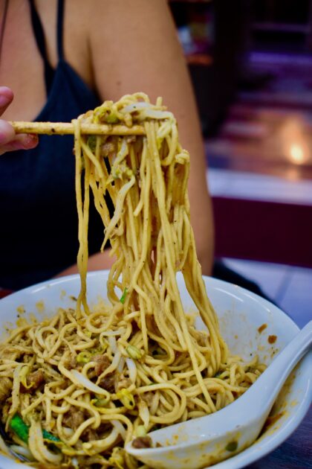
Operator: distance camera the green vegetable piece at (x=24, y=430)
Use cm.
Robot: Approx. 54.8 centimetres
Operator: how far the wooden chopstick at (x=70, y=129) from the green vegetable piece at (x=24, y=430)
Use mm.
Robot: Approx. 205 millimetres
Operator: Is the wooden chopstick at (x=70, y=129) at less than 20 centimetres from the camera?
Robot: Nope
